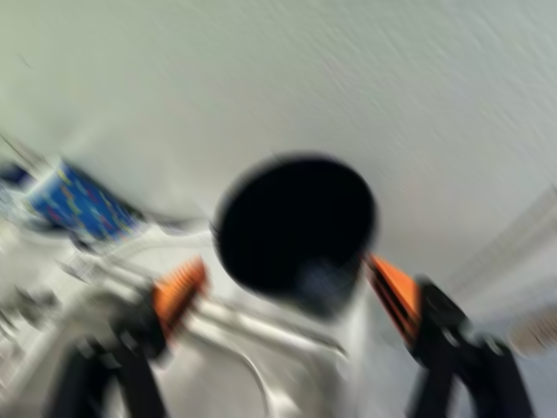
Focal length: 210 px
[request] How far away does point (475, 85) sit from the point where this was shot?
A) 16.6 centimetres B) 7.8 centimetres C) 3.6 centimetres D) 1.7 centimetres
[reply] B
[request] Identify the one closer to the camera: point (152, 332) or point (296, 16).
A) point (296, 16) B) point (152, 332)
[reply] A
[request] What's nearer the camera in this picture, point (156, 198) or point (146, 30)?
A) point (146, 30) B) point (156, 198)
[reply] A
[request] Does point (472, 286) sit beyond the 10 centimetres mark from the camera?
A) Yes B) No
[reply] A
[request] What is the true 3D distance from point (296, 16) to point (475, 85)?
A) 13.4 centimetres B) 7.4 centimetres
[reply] B
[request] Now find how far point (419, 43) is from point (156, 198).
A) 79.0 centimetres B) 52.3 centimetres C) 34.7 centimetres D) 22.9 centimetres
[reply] C
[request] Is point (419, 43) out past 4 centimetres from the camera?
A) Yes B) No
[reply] A
